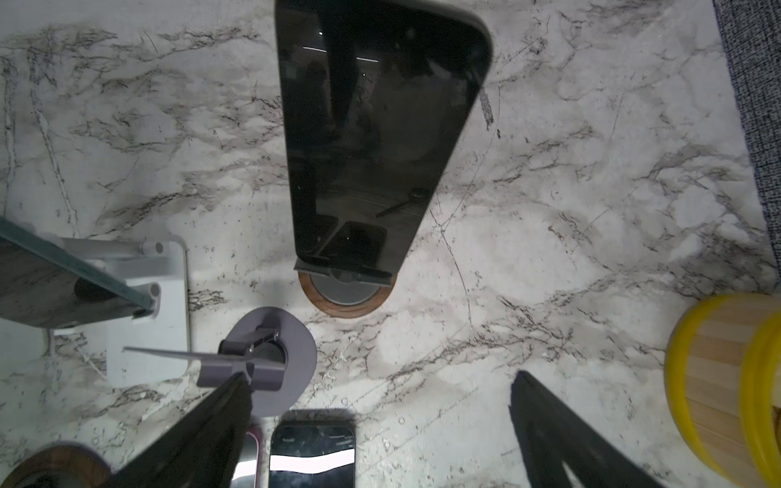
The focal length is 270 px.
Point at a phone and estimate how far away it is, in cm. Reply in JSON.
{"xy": [313, 449], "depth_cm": 23.5}
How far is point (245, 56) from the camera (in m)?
0.29
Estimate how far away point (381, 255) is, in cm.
17.6
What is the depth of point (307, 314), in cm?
25.5
